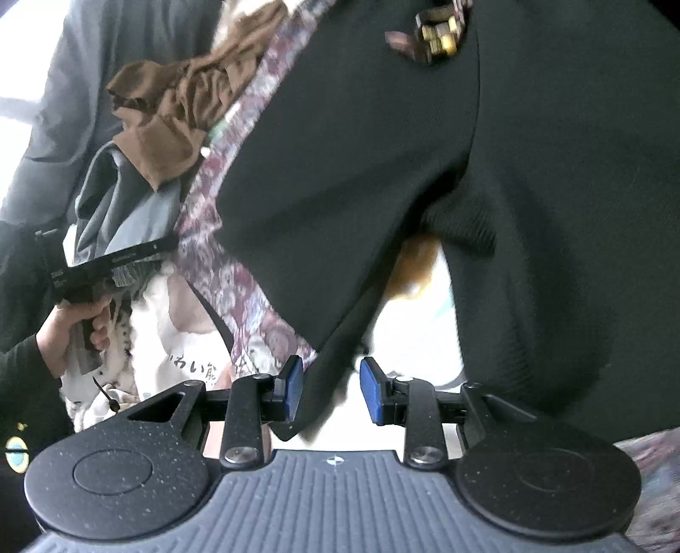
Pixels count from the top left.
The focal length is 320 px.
Prompt: The black shorts seen at column 425, row 149 closer than 38 cm to the lens? (yes/no)
Response: Yes

Prompt: Answer this for the image: the spot at column 449, row 115 closer to the camera than the spot at column 232, row 428? (yes/no)
Response: No

Prompt: Calculate the distance from the beaded drawstring seen at column 437, row 36 to the spot at column 408, row 141. Reply in plain English.
Response: Measured in 3D, the distance from the beaded drawstring seen at column 437, row 36 to the spot at column 408, row 141 is 9 cm.

Prompt: Depth-wise, which is further back, the spot at column 246, row 253 or the spot at column 332, row 371? Reply in plain English.
Response: Seen from the camera, of the spot at column 246, row 253 and the spot at column 332, row 371 the further one is the spot at column 246, row 253.

Prompt: In this picture, how far from the camera is the beaded drawstring seen at column 437, row 36? Reply in plain English.
Response: Measured from the camera, the beaded drawstring seen at column 437, row 36 is 16 cm away.

Prompt: How far does the spot at column 408, row 141 lie from the point of view of this shot? Reply in plain English.
Response: Judging by eye, the spot at column 408, row 141 is 17 cm from the camera.

Prompt: Tell me how far it is between the spot at column 434, row 45 and the black shorts seen at column 425, row 149. Reply in plain English.
Response: From the spot at column 434, row 45 to the black shorts seen at column 425, row 149 it is 9 cm.

